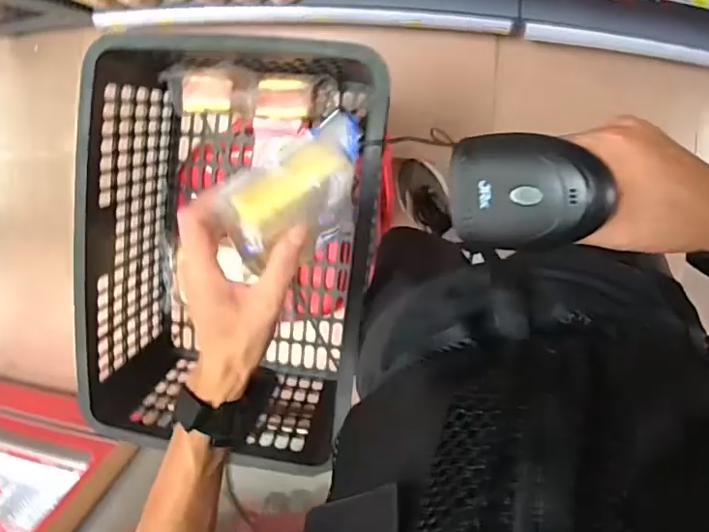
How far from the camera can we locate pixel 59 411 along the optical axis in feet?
4.60

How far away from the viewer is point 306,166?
358 mm

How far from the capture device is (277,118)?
0.77m

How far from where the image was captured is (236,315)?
1.280ft

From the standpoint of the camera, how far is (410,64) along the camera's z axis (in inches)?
49.96
